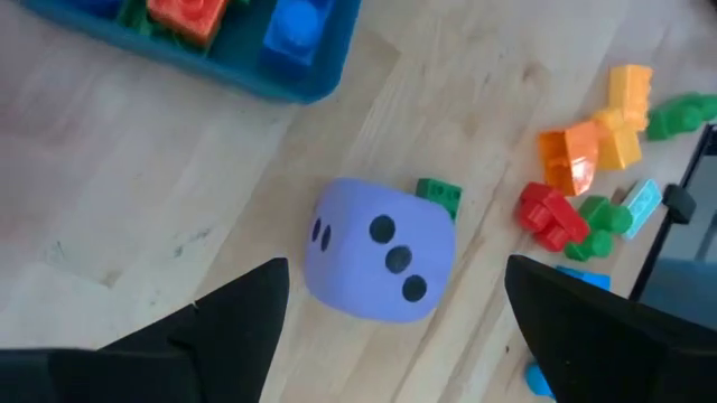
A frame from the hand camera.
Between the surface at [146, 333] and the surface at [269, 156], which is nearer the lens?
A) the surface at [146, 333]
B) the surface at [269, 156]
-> A
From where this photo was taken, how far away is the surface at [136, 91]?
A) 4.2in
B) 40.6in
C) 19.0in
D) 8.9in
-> D
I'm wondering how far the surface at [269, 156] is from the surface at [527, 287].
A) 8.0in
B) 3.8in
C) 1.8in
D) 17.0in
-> A
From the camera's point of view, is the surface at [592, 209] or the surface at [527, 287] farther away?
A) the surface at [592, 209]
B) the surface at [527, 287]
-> A
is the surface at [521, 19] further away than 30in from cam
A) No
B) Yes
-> A
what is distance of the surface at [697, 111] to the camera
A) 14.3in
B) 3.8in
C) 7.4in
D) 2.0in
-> A
